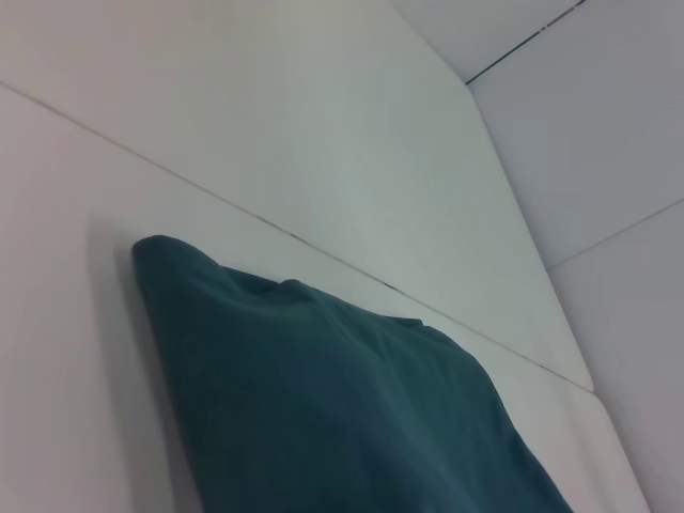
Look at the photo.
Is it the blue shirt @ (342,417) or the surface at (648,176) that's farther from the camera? The surface at (648,176).
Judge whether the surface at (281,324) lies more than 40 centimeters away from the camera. No.
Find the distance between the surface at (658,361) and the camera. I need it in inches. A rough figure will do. 32 inches.
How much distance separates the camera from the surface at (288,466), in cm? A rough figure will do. 26 centimeters.
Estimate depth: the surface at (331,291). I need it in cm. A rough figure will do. 43 centimeters.
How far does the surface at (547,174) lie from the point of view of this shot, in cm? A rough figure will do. 99 centimeters.
